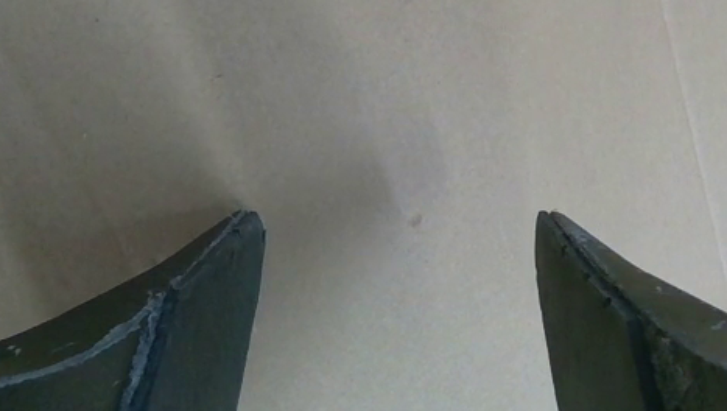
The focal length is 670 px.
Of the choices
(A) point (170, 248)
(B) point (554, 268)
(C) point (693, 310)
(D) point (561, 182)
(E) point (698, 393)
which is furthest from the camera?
(D) point (561, 182)

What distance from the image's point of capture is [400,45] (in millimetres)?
158

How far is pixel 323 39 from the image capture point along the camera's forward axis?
0.15 meters

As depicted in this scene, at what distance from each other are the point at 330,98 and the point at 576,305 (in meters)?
0.07

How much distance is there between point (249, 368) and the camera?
16.4 centimetres

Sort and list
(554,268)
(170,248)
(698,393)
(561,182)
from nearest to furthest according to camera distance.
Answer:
(698,393)
(554,268)
(170,248)
(561,182)

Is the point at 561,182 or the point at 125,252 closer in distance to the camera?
the point at 125,252

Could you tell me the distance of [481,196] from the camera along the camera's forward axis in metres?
0.17

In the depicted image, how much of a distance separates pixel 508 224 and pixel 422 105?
0.129 feet

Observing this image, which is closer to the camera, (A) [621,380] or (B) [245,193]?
(A) [621,380]

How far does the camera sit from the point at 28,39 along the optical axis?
0.448 ft

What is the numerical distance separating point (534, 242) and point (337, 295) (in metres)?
0.05

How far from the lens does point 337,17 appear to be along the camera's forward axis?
154mm

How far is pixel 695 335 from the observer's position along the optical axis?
8.2cm

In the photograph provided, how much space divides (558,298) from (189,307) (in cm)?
6.8

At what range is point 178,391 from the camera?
9.8 centimetres

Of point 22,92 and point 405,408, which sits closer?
point 22,92

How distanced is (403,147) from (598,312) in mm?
74

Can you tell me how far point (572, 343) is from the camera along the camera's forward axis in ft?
0.39

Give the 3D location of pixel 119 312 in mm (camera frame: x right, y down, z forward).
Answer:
(-33, 14, 93)

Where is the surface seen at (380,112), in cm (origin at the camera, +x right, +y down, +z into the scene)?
(0.4, -2.2, 16.1)

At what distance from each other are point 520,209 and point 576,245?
53mm

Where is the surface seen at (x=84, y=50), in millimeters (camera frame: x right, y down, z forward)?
(-58, -32, 139)
